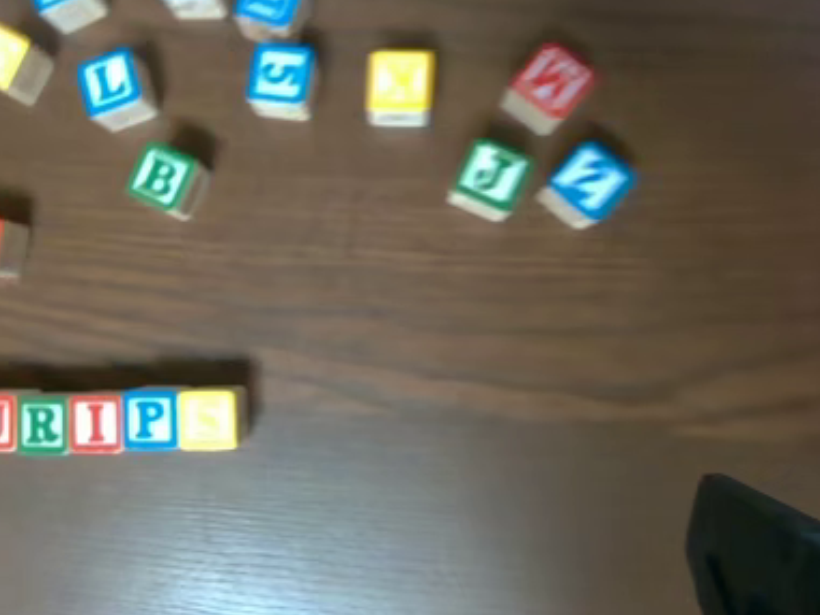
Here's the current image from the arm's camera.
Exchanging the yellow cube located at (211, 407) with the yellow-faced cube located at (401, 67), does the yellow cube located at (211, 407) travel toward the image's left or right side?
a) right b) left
a

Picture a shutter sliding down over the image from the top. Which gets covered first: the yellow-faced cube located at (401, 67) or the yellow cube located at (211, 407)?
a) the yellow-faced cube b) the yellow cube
a

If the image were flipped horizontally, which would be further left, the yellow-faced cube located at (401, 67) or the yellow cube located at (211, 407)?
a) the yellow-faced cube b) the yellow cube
a

